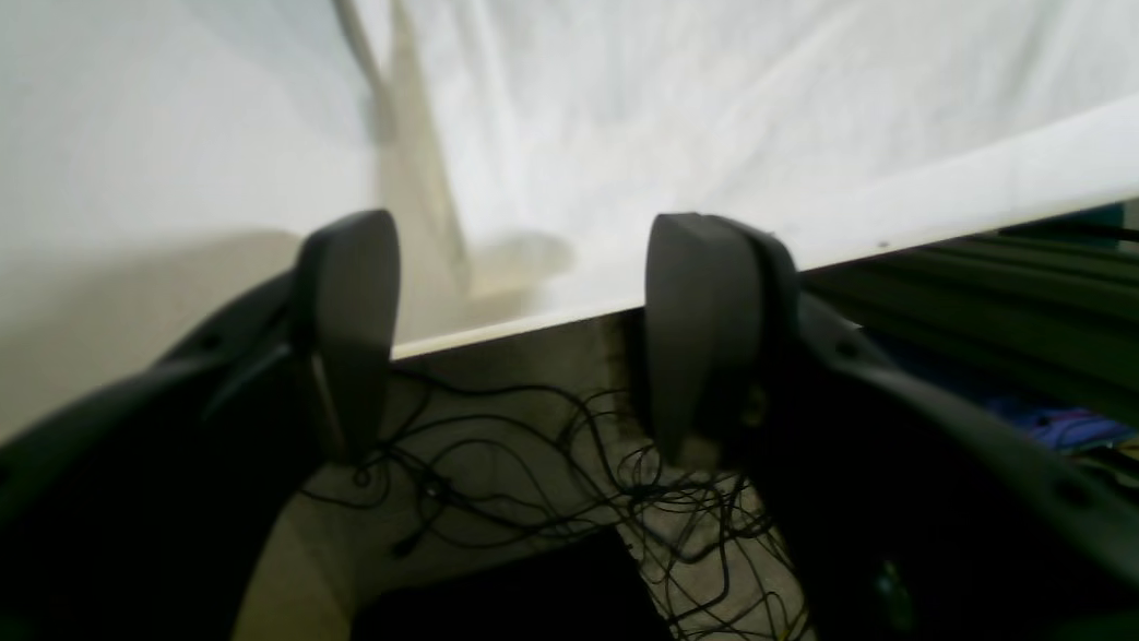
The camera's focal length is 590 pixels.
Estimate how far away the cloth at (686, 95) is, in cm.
14.2
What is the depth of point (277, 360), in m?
0.076
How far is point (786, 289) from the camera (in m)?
0.079
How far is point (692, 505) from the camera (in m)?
1.003
